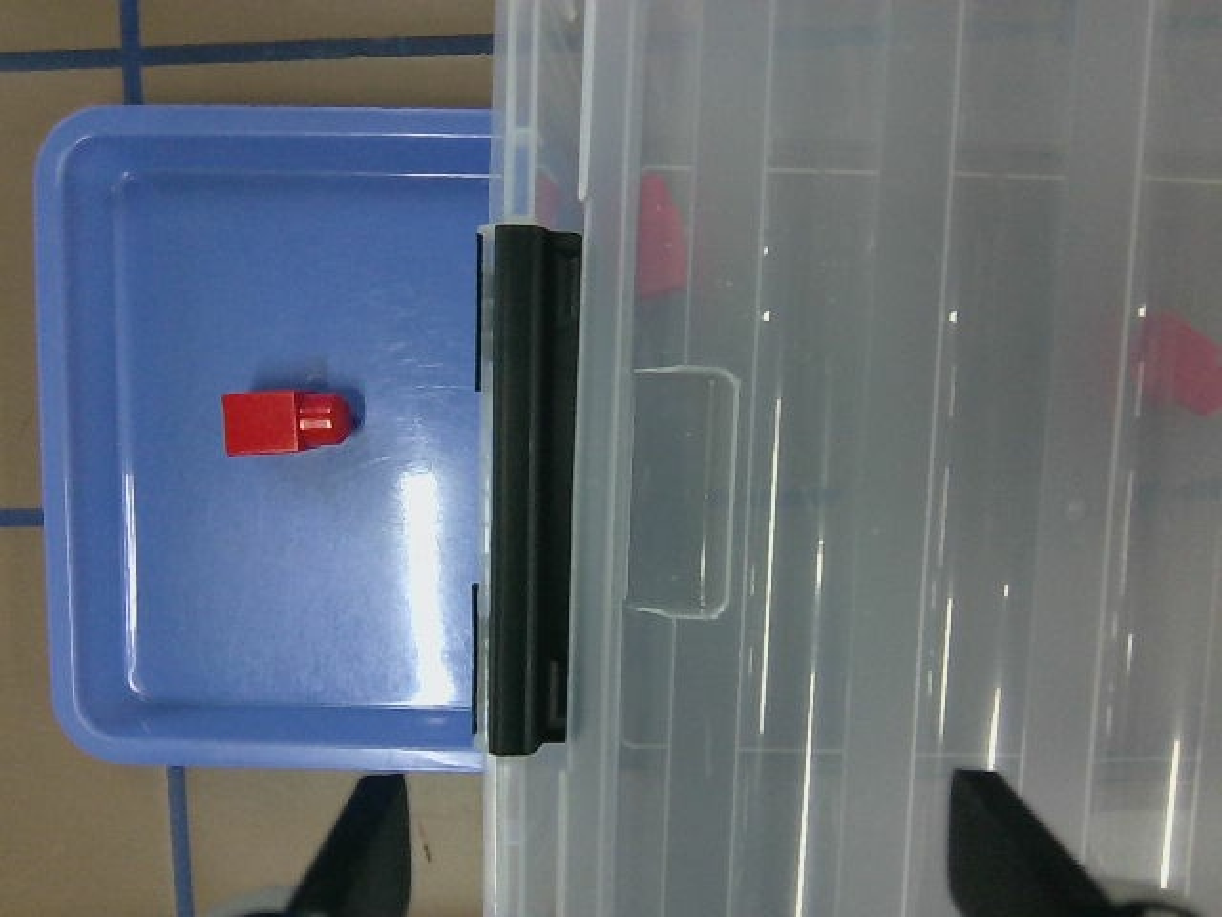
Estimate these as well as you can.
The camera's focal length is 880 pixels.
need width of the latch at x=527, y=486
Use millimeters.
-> 28 mm
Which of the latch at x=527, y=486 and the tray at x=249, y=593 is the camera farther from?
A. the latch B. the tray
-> B
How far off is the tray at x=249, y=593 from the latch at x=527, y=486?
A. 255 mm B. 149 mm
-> A
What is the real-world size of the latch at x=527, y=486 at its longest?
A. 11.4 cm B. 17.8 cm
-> B
